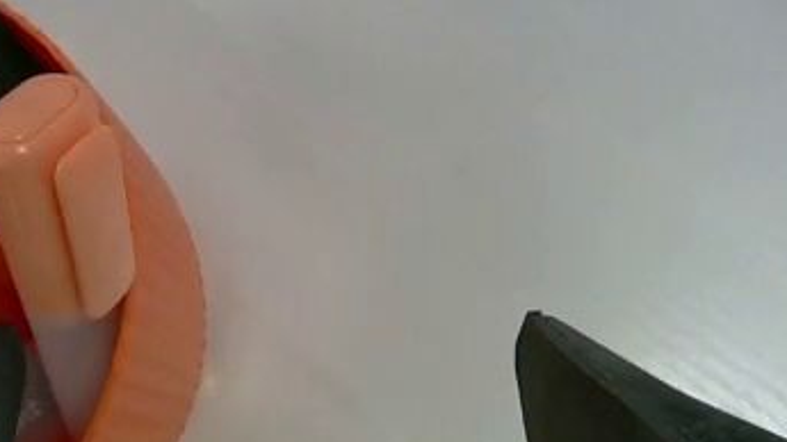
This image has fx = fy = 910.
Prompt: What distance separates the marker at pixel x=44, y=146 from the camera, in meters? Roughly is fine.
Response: 0.14 m.

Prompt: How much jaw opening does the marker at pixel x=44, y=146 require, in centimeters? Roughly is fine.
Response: 2 cm.

